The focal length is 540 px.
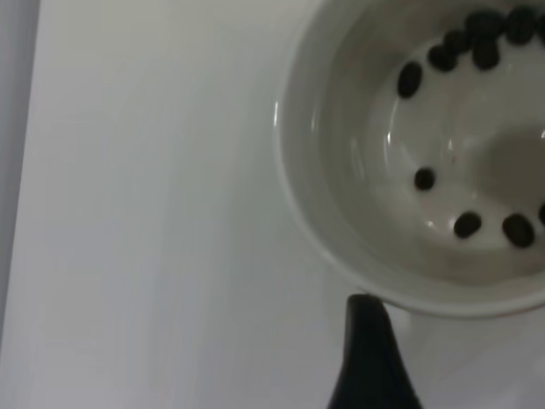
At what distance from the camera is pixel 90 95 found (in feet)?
0.906

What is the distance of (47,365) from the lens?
0.303 metres

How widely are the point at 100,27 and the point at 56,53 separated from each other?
3.4 cm

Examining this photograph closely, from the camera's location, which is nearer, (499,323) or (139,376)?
(499,323)

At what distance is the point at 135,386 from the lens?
0.268 meters

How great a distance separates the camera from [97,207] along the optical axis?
27.9cm

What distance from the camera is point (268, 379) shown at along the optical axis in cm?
23.2

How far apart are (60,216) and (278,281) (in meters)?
0.136

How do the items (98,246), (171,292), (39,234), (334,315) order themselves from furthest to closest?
(39,234), (98,246), (171,292), (334,315)

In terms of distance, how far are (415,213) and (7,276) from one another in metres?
0.241

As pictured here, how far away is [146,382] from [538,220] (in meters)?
0.191

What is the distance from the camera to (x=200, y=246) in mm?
245

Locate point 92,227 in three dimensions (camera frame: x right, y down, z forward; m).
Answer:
(-0.093, 0.012, 0.281)

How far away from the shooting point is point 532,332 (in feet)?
0.598

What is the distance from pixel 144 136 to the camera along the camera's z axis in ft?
0.846

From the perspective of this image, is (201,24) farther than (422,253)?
Yes

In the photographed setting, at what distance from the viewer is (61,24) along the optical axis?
0.929 feet

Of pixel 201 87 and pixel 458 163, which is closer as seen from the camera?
pixel 458 163

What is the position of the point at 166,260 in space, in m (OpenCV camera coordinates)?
(-0.050, 0.027, 0.255)

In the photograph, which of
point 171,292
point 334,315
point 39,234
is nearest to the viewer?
point 334,315

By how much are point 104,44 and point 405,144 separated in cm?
15.9

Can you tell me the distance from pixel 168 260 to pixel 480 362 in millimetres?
142

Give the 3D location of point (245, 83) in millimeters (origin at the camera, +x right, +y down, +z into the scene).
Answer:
(-12, -51, 229)
